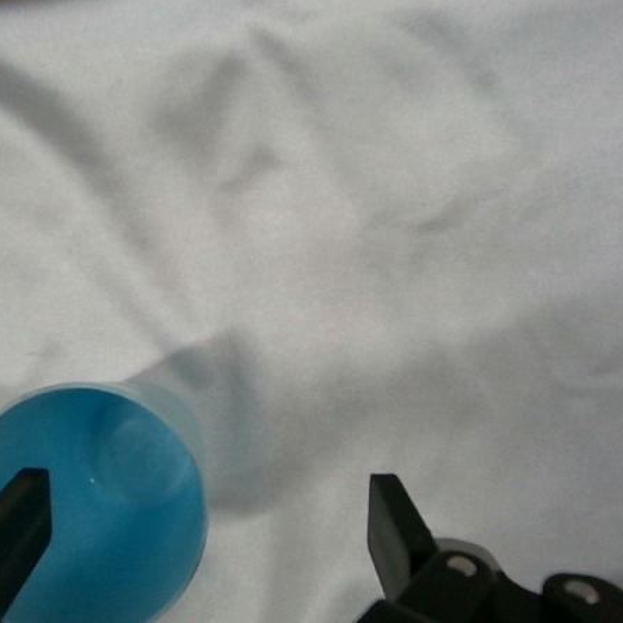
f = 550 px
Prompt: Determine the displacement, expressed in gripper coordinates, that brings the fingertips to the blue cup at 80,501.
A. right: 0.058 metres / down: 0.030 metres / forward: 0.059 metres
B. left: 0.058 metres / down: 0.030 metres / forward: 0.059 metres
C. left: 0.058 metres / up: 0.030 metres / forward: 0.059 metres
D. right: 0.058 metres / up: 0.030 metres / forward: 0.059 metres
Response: B. left: 0.058 metres / down: 0.030 metres / forward: 0.059 metres

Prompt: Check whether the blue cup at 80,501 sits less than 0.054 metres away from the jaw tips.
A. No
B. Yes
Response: A. No

